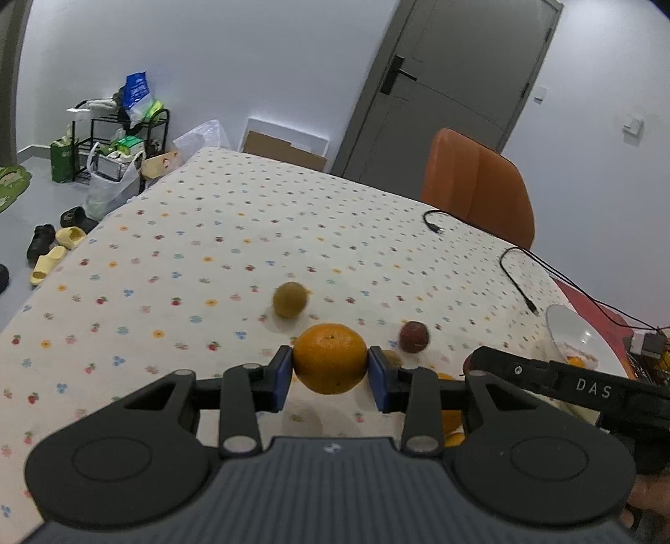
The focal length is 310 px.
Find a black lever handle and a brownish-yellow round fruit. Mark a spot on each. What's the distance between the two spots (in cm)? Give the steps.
Black lever handle: at (394, 70), depth: about 132.5 cm
Brownish-yellow round fruit: at (329, 354), depth: about 13.5 cm
Gap across the image: about 115.6 cm
Depth gap = 132.5 - 13.5 = 119.0 cm
Distance = sqrt(gap across the image^2 + depth gap^2) = sqrt(115.6^2 + 119.0^2) = 165.9 cm
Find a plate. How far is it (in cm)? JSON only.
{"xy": [573, 335], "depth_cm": 33.9}
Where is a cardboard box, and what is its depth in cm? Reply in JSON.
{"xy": [259, 144], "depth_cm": 151.6}
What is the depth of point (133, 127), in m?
1.271
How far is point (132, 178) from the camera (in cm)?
124.8
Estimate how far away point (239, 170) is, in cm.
40.4
